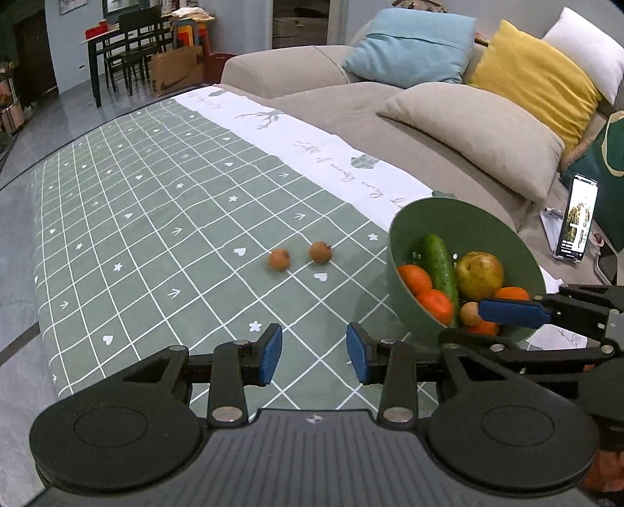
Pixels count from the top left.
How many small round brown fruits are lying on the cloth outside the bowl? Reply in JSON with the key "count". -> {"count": 2}
What's the spatial distance between the beige cushion at (479, 128) and the surface at (163, 339), in millimetres? No need to be exact. Digits only. -> 658
the small brown fruit at (470, 314) further from lens than the cucumber at (440, 261) -> no
Distance from the beige sofa at (296, 74) to the green checked tablecloth at (163, 218), in millimetres? No need to be exact. Digits only. -> 701
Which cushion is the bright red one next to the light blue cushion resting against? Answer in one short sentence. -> The cushion next to the light blue one is yellow, not bright red.
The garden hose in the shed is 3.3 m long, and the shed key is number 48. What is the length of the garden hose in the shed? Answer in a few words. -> 3.3 m long
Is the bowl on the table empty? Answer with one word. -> No
